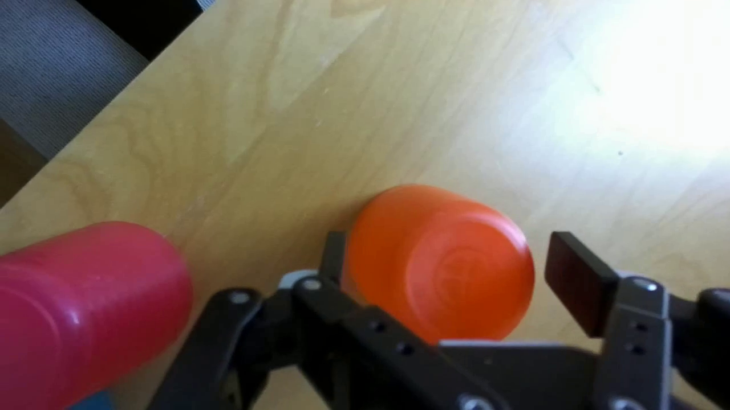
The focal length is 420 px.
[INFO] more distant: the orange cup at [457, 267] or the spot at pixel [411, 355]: The orange cup at [457, 267]
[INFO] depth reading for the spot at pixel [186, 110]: 8.6 in
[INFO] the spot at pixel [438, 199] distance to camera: 6.4 in
